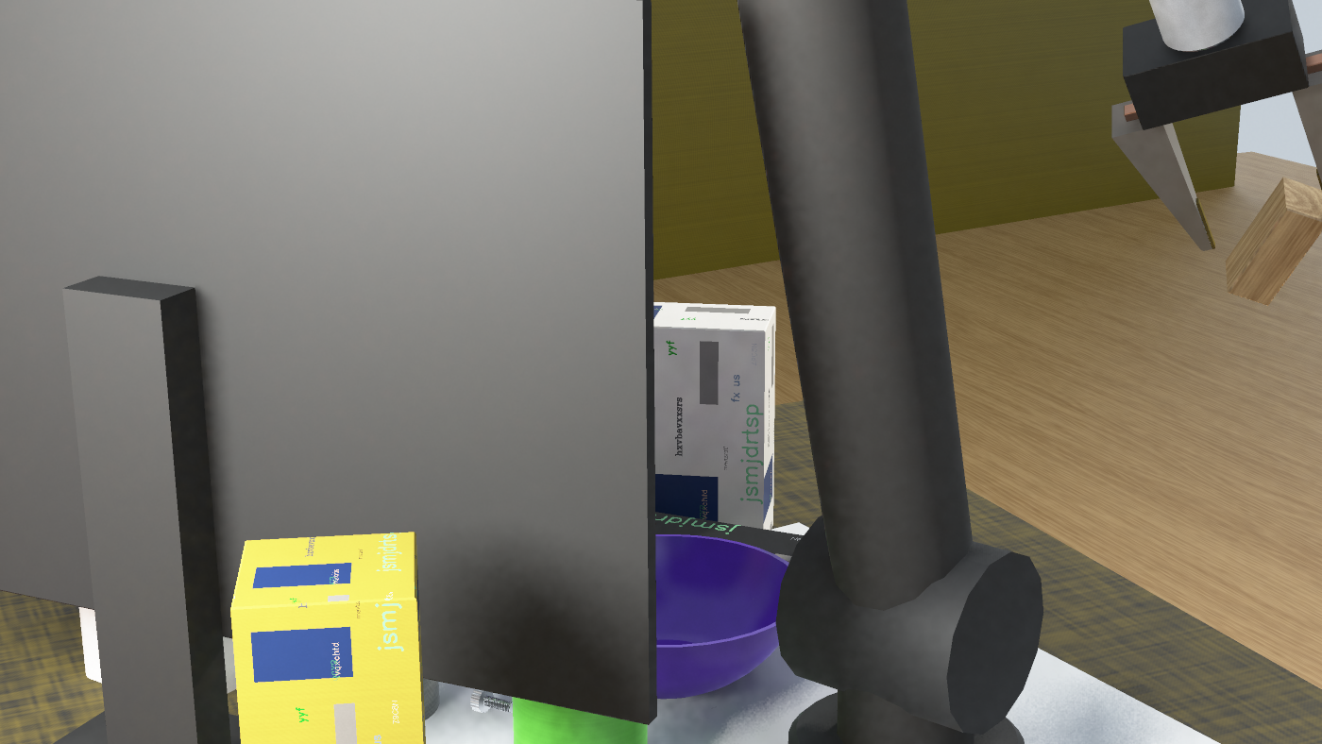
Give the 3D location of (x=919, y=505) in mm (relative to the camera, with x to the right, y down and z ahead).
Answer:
(119, 62, 903)

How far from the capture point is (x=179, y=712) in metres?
0.93

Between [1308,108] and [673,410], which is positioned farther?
[673,410]

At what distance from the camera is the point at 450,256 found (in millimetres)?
828

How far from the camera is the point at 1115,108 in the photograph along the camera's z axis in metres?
1.22

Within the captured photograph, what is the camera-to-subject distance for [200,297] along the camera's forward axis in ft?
2.92

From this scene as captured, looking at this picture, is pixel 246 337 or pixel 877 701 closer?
pixel 246 337

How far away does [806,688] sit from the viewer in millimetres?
1120

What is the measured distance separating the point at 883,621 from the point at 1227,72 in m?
0.42

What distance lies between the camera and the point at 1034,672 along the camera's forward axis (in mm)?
1137

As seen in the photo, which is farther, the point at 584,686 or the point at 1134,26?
the point at 1134,26

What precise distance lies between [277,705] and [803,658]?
0.31 m

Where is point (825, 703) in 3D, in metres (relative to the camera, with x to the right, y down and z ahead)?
(0.086, 0.174, 1.025)

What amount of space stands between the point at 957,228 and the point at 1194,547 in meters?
2.50

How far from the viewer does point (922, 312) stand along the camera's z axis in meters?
0.86

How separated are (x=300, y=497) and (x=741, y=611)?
0.36 m

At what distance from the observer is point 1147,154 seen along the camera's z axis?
3.950ft
